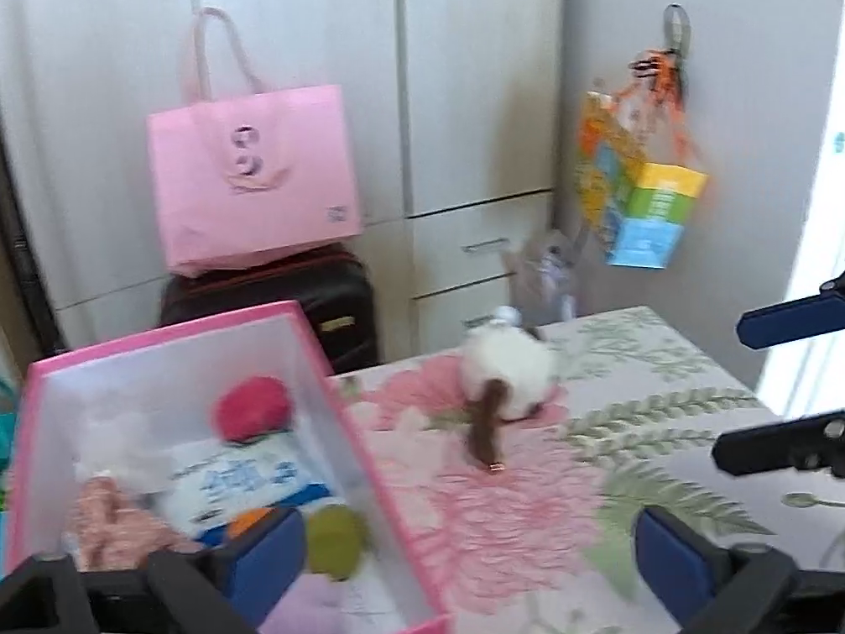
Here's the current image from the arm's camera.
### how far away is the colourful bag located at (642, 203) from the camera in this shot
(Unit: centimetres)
90.6 cm

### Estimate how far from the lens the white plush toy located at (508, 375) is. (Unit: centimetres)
47.2 cm

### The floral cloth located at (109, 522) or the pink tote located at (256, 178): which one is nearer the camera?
The floral cloth

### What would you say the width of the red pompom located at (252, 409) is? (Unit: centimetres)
4.2 cm

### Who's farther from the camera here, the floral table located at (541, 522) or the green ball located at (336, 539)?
The floral table

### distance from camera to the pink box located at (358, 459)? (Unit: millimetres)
339 mm

